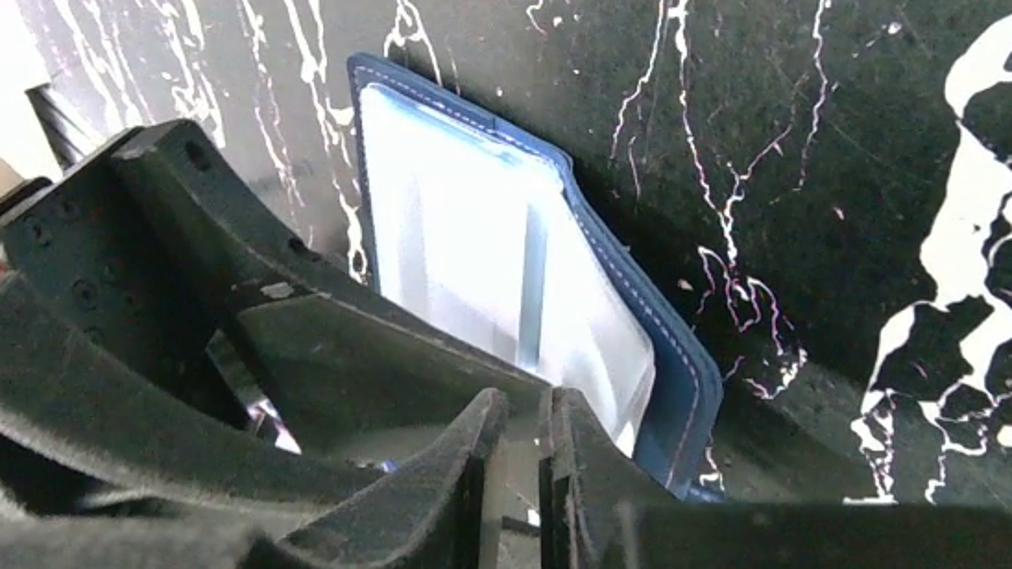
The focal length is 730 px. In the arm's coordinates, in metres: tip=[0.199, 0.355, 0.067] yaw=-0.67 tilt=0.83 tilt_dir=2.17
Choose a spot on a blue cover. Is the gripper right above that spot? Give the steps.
Blue cover: pixel (686, 392)
Where the gripper would land: (645, 317)
Gap right in the image ≈ 0.014 m
Gap up in the image ≈ -0.014 m
Image right, in the arm's axes = (cos(yaw), sin(yaw)) = (cos(-0.67), sin(-0.67)) = (0.784, -0.621)
Image up, in the arm's axes = (-sin(yaw), cos(yaw)) = (0.621, 0.784)
Move = gap right × image right + gap up × image up = 0.014 × (0.784, -0.621) + (-0.014) × (0.621, 0.784) = (0.002, -0.020) m
New position = tip + move = (0.199, 0.355) + (0.002, -0.020) = (0.201, 0.335) m
Length of the move = √(0.002² + (-0.020)²) = 0.02010 m
Lined up (within 0.02 m)? 0.02010 ≥ 0.02, so no
